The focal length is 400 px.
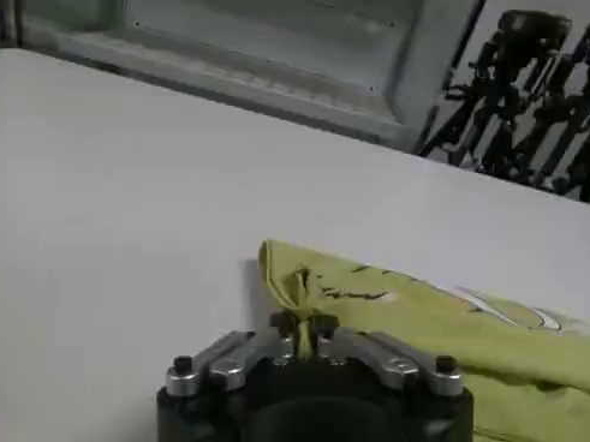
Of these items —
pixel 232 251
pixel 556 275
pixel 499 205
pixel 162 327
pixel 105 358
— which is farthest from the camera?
pixel 499 205

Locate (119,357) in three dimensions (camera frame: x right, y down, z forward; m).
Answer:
(-0.078, 0.060, 0.171)

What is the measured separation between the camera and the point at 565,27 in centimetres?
96.9

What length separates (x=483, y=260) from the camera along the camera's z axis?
33.0 centimetres

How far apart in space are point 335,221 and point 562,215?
30.9 cm

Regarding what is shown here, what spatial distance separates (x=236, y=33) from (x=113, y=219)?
1174mm

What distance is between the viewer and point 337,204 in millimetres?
347

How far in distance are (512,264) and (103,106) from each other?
16.37 inches

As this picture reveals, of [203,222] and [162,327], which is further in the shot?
[203,222]

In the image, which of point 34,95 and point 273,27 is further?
point 273,27

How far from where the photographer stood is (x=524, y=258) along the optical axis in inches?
13.78

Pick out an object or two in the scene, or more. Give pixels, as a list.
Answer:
- shirt (470, 342)

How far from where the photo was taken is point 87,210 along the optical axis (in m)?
0.253

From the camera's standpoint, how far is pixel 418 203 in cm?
39.3

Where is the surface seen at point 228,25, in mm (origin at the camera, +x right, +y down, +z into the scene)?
(-211, -621, 1256)

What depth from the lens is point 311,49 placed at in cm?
128.7

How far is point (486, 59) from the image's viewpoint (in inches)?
44.60

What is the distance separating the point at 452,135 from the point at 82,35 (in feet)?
3.430
